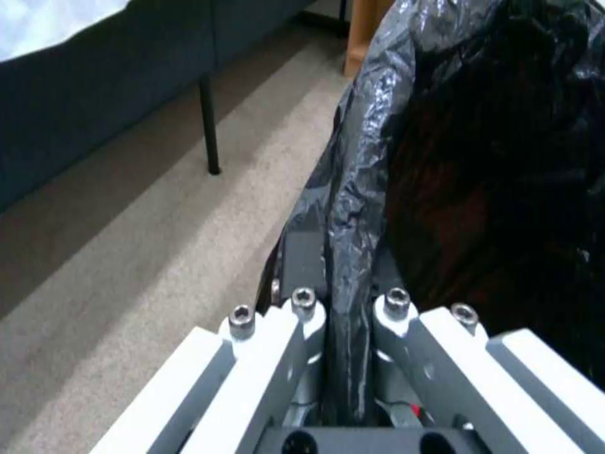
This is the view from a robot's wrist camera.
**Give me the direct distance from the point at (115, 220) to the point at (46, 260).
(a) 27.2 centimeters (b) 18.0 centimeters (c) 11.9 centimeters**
c

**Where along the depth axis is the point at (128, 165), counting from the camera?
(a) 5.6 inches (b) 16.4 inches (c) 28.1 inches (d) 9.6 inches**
c

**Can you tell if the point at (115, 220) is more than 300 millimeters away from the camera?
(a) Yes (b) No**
a

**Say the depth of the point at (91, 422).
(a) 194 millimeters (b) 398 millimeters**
b

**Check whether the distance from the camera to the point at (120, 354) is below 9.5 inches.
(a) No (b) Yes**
a

